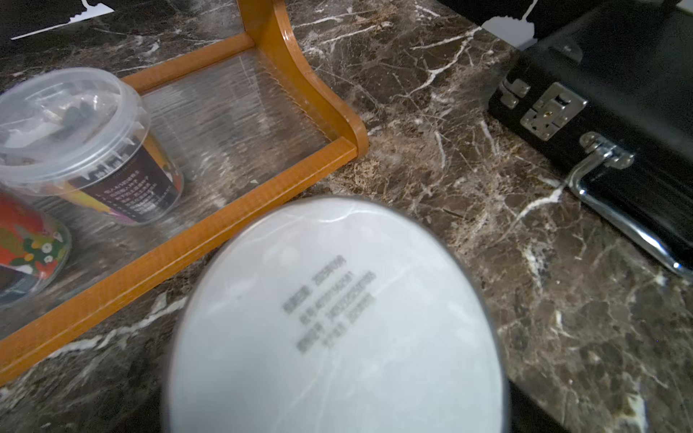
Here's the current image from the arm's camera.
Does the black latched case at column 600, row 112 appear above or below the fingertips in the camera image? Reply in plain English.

The black latched case at column 600, row 112 appears above the fingertips in the camera image.

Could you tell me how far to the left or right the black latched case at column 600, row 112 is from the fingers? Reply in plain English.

The sideways correction needed to align the end effector with the black latched case at column 600, row 112 is 0.193 m right.

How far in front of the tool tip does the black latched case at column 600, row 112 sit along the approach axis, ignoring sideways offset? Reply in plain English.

To be level with the black latched case at column 600, row 112, the gripper must still advance 0.128 m.

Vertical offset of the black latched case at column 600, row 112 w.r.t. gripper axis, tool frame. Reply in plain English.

Relative to where the jaws point in the wrist view, the black latched case at column 600, row 112 is 0.067 m up.

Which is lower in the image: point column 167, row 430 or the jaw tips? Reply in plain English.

Point column 167, row 430 is lower in the image.

